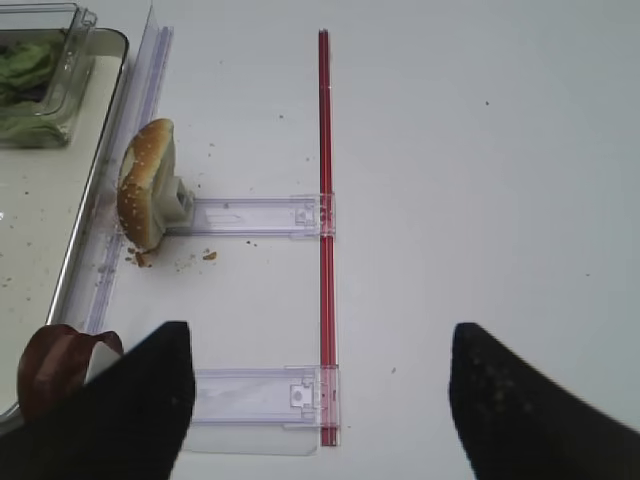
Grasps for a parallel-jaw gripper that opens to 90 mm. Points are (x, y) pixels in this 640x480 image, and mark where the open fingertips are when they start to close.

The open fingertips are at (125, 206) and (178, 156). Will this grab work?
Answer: No

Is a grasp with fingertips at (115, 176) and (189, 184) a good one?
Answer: Yes

